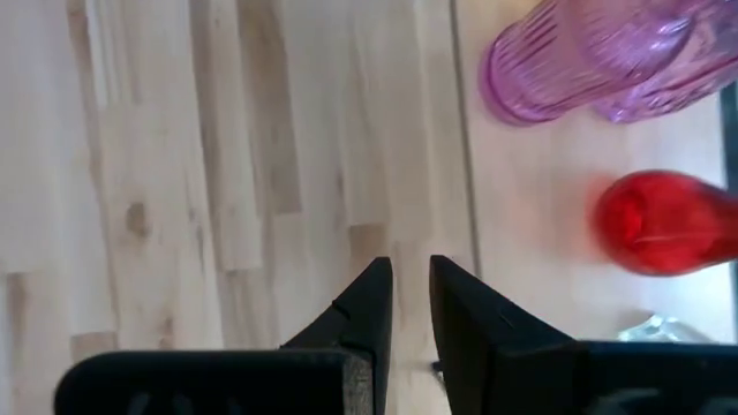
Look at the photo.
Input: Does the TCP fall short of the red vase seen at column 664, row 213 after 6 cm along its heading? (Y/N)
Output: Y
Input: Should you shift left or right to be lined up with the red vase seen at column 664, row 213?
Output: Right
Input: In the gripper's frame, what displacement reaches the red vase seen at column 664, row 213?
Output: Right: 15.7 cm, down: 2.4 cm and forward: 10.5 cm
